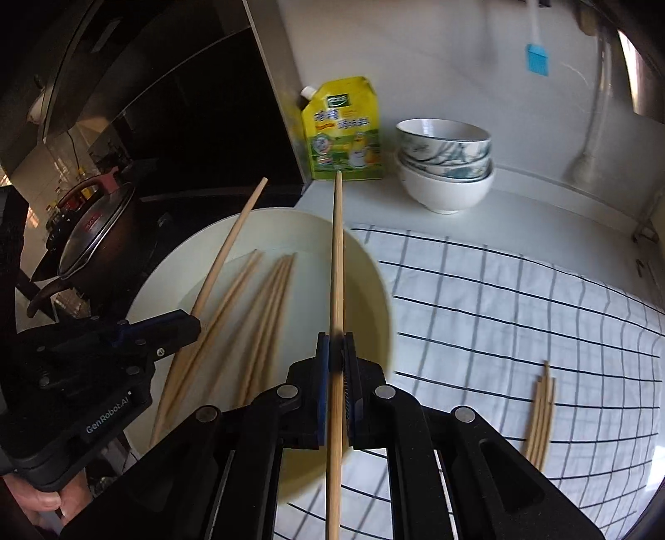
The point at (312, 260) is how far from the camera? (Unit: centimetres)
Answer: ~27.8 centimetres
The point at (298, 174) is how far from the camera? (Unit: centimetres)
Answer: ~39.3 centimetres
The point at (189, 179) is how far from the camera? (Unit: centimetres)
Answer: ~47.8 centimetres
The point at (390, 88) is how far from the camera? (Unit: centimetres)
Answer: ~28.5 centimetres
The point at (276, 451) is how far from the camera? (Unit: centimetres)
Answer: ~5.5 centimetres
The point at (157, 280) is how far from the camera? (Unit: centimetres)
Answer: ~25.4 centimetres
